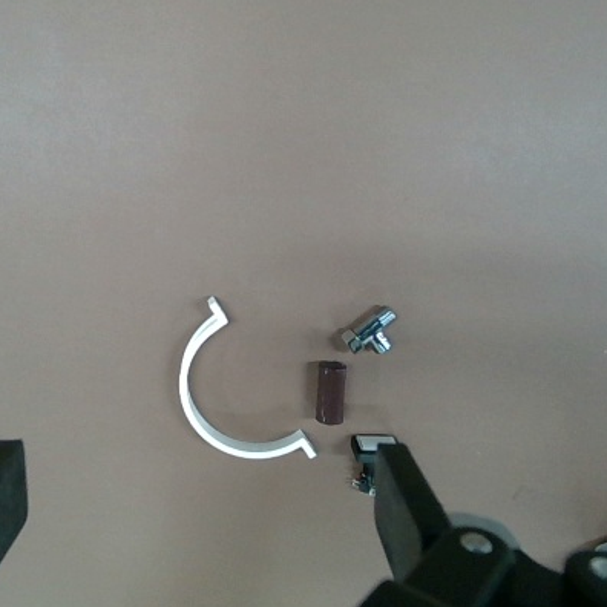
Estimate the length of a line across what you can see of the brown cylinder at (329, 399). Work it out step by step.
Real span ≈ 6.5 cm
Edge pixels: (328, 424), (332, 362)
Span in the image = √((332 - 328)² + (424 - 362)²) = 62 px
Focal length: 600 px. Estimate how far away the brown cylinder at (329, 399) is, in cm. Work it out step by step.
Distance = focal length · real span / span in the image = 600 · 6.5 / 62 = 62.9 cm
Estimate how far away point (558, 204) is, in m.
0.626
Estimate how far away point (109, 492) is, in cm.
64.2
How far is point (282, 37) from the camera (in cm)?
59.1
